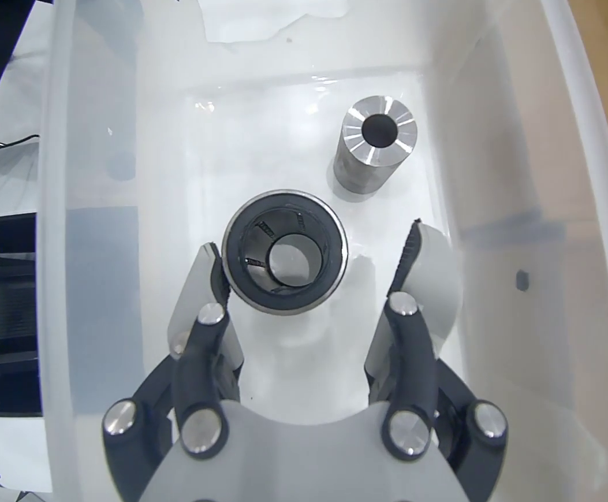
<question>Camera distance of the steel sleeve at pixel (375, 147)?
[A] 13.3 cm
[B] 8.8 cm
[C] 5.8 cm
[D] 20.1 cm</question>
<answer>[A] 13.3 cm</answer>
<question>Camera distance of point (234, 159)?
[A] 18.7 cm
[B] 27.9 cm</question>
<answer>[A] 18.7 cm</answer>
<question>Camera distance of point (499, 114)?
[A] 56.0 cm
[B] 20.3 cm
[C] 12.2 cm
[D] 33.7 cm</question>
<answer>[C] 12.2 cm</answer>
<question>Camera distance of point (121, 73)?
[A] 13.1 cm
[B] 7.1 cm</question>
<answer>[A] 13.1 cm</answer>
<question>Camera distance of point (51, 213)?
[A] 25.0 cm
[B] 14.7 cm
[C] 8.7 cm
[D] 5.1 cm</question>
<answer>[C] 8.7 cm</answer>
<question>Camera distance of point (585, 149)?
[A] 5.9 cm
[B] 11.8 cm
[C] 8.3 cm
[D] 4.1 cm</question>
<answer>[C] 8.3 cm</answer>
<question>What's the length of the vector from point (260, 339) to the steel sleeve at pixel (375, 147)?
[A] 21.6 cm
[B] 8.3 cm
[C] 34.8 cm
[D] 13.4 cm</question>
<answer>[D] 13.4 cm</answer>
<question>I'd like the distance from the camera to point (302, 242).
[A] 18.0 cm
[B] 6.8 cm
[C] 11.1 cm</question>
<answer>[A] 18.0 cm</answer>
